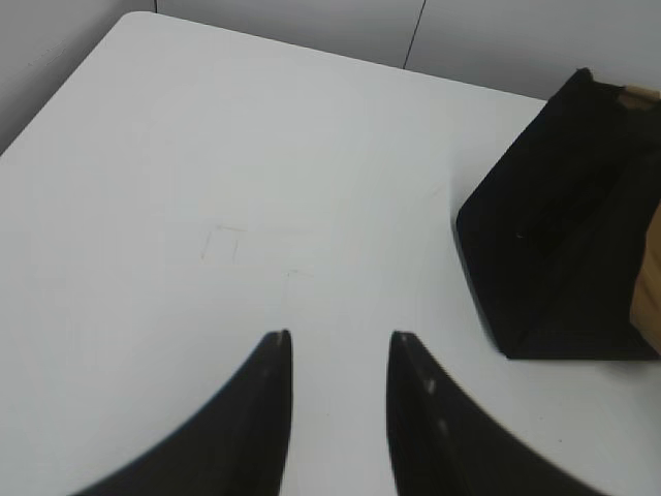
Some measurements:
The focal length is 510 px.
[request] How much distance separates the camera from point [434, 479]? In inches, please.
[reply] roughly 3.0 in
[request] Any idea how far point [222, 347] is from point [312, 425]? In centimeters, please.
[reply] roughly 9.3 cm
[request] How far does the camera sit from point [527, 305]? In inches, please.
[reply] roughly 15.7 in
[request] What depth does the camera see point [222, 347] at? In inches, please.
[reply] roughly 15.8 in
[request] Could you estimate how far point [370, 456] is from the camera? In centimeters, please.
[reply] roughly 36.0 cm
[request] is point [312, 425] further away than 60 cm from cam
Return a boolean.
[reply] false
